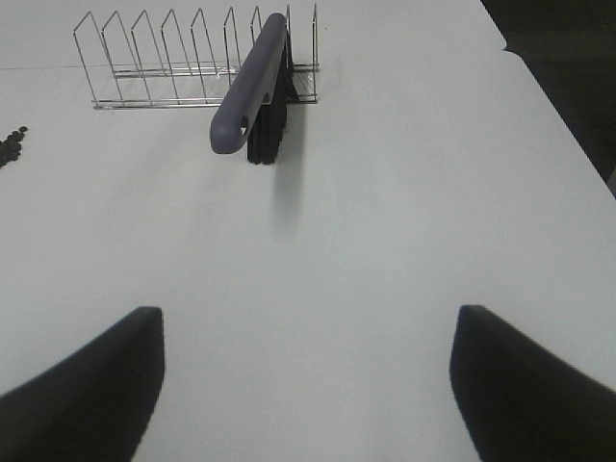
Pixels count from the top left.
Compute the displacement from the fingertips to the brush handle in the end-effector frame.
Left by 4.5cm, then up by 2.0cm, then forward by 35.7cm
